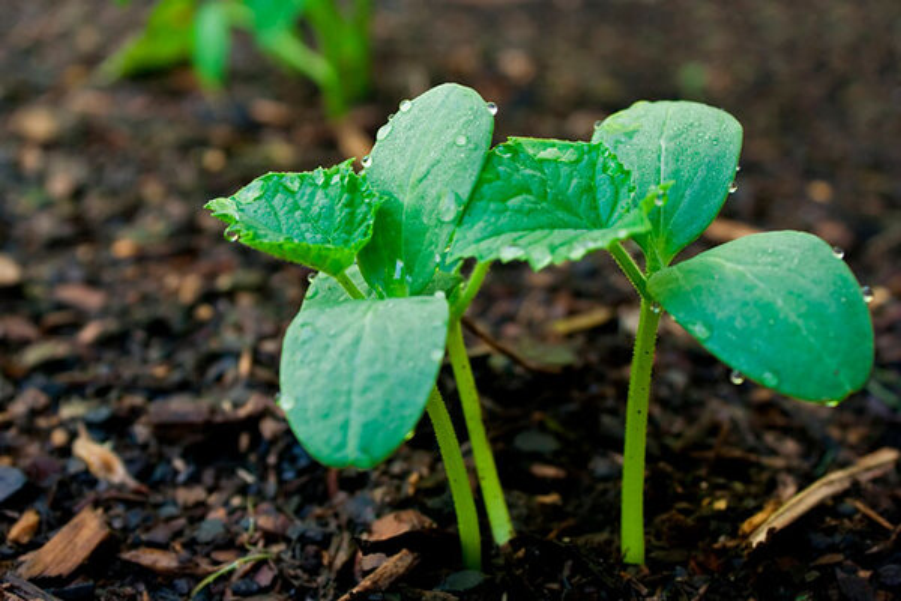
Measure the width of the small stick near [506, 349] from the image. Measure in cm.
Roughly 0.2 centimetres.
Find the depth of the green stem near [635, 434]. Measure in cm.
Roughly 24.9 centimetres.
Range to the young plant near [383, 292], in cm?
Roughly 24.0 centimetres.
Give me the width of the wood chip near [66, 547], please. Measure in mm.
Roughly 8 millimetres.
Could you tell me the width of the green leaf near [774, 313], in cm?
Roughly 2.4 centimetres.
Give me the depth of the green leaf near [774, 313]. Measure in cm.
Roughly 21.5 centimetres.
